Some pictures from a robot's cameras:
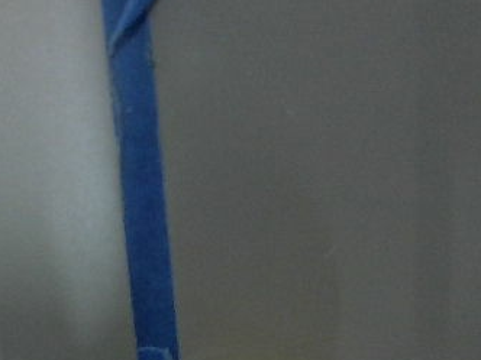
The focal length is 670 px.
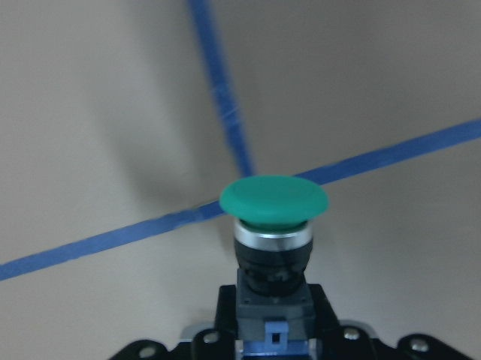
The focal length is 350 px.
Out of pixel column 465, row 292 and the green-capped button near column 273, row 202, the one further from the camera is pixel column 465, row 292.
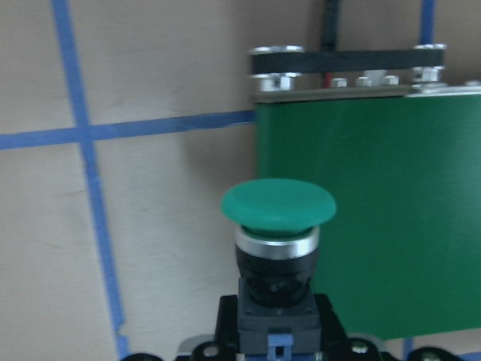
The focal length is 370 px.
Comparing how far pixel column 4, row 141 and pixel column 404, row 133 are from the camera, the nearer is pixel column 404, row 133.
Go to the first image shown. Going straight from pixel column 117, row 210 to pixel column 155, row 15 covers four centimetres.
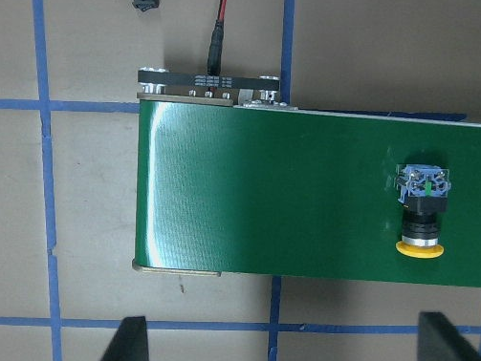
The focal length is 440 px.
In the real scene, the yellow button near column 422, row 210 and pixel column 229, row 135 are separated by eighteen centimetres, point to point.
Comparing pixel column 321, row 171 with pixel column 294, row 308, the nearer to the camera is pixel column 321, row 171.
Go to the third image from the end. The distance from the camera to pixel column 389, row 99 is eighteen centimetres.
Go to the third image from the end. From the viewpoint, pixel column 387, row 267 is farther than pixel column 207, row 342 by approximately ten centimetres.
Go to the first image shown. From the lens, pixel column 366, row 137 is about fifteen centimetres away.
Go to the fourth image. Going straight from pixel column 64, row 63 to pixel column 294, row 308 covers thirty-five centimetres.
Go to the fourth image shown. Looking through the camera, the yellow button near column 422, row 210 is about thirty-eight centimetres away.
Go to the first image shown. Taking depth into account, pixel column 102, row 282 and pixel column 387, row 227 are seven centimetres apart.
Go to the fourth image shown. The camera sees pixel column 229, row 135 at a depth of thirty-eight centimetres.
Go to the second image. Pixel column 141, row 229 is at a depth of twenty-one centimetres.
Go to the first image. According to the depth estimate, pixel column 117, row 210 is fifteen centimetres from the camera.
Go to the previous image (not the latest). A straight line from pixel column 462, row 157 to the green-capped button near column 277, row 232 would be fourteen centimetres long.
